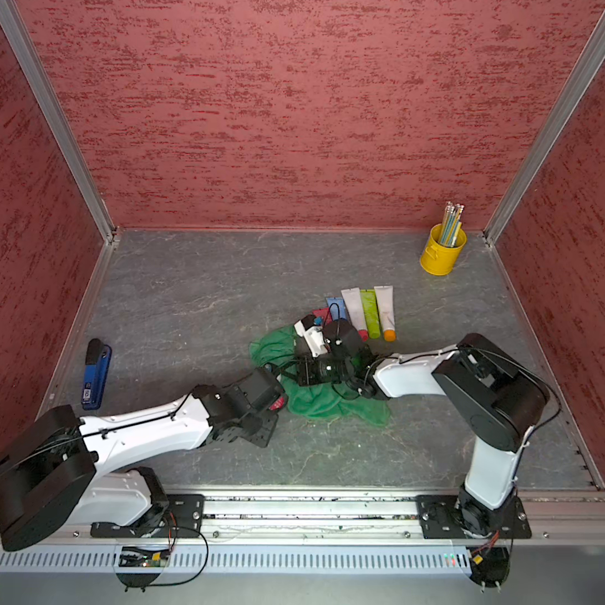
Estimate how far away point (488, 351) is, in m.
0.538
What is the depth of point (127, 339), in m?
1.001
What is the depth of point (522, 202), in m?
1.124
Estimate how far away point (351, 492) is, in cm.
78.7
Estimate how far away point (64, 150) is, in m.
1.017
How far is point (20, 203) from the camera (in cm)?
85.6
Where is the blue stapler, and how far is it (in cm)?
(98, 355), 93.8 cm
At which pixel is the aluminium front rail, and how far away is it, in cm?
(444, 512), 75.4 cm
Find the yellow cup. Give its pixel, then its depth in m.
(437, 258), 1.081 m
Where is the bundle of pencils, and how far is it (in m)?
(452, 220), 1.059 m
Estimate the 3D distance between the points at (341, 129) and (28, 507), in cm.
92.4
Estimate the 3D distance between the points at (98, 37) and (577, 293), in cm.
119.1
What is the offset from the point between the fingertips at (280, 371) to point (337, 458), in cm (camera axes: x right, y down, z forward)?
11.7, 15.6, -8.8
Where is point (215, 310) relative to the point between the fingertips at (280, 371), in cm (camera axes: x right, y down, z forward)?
-17.3, -12.6, 13.9
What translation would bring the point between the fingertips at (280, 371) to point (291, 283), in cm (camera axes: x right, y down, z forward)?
2.9, -19.5, 20.4
